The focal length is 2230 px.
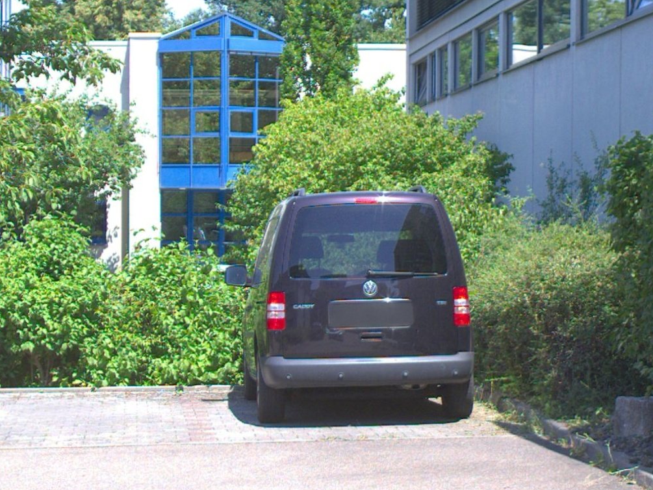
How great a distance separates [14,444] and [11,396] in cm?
452

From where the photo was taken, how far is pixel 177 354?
22.0 meters

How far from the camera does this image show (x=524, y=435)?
16.6 metres

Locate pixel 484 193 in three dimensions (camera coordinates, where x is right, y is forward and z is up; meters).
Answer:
(1.65, 23.38, 0.53)

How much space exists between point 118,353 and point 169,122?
48.5 m

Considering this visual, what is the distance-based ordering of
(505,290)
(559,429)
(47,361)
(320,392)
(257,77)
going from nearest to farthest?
(559,429), (320,392), (505,290), (47,361), (257,77)

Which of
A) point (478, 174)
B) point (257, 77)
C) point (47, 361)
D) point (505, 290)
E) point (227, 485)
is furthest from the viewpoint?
point (257, 77)

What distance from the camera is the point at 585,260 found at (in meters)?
17.5

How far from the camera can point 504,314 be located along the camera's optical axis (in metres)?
20.5

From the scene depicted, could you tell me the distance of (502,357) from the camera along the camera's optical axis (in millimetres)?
21093

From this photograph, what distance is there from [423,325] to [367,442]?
4.57ft

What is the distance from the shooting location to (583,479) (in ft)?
46.1

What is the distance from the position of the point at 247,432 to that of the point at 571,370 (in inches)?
102

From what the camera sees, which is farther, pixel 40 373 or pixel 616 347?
pixel 40 373

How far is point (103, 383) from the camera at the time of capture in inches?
847

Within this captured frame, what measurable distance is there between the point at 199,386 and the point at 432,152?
8310mm

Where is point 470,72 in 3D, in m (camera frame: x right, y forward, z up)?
(2.63, 40.74, 3.12)

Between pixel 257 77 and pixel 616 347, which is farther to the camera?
pixel 257 77

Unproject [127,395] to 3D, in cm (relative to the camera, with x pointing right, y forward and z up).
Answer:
(-188, 2098, -141)

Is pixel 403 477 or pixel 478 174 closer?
pixel 403 477

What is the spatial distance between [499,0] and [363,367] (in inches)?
825

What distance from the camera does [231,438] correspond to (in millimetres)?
16668

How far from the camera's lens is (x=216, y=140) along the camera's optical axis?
2723 inches
